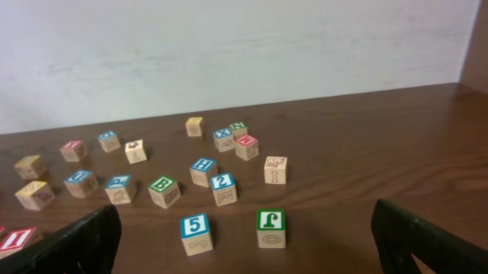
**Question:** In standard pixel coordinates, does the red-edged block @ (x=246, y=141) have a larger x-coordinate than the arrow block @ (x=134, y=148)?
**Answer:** yes

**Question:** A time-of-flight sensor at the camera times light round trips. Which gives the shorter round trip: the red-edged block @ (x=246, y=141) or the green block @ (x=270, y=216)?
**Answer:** the green block

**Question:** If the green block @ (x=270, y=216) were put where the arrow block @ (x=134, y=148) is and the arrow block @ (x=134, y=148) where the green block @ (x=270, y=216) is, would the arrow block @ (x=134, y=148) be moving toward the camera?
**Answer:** yes

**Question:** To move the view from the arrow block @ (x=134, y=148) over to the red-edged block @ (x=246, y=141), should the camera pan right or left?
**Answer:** right

